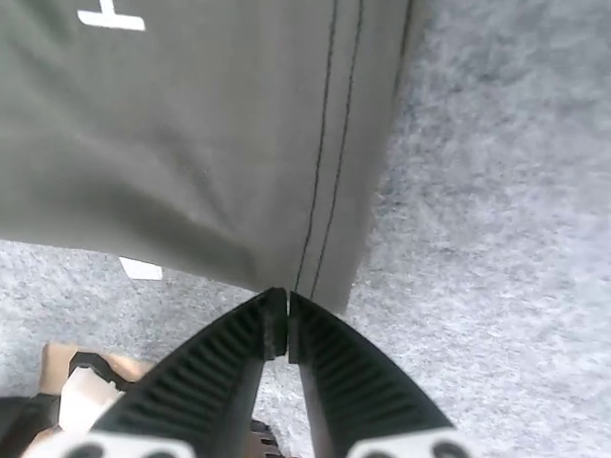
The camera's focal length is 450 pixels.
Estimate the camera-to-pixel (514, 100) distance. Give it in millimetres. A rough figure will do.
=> ~122 mm.
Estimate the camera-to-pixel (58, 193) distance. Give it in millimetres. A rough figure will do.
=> ~164 mm.
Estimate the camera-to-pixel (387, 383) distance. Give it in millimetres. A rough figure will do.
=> ~94 mm.
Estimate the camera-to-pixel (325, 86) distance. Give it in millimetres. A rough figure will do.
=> ~122 mm.
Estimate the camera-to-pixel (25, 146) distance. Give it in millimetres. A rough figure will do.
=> ~157 mm.
